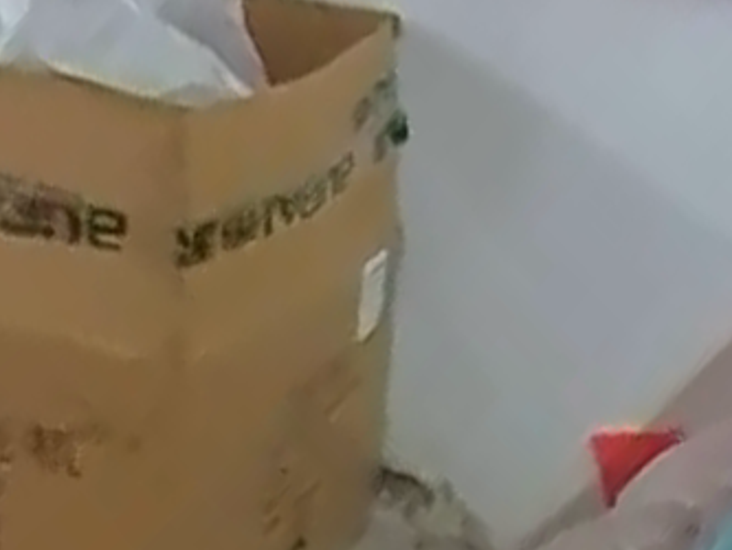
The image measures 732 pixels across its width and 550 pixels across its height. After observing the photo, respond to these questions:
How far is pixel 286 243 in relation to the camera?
1.55m

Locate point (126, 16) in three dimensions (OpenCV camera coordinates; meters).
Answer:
(-0.209, -0.226, 1.575)

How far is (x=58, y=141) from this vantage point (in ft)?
4.68

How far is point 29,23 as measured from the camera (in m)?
1.52

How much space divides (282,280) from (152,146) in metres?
0.21

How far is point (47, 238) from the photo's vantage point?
4.687ft

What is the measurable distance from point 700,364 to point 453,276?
289 millimetres

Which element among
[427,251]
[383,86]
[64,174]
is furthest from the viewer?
[427,251]

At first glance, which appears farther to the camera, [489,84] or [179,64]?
[489,84]

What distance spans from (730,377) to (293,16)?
0.52 metres

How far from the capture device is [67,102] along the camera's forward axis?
142.3 cm

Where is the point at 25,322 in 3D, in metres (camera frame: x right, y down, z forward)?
(-0.272, 0.038, 1.438)

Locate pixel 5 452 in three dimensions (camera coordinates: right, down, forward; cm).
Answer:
(-30.6, 15.1, 152.4)

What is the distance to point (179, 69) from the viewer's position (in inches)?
60.65

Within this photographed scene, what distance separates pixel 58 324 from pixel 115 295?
0.178ft

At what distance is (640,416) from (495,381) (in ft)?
0.55

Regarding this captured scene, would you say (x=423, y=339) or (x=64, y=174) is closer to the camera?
(x=64, y=174)

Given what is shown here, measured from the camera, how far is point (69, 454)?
4.989 ft

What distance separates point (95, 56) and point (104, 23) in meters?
0.06

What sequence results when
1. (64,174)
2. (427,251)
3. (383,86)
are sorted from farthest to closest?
(427,251) > (383,86) > (64,174)

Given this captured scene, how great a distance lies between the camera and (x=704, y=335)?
5.376 ft

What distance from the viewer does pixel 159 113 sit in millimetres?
1400
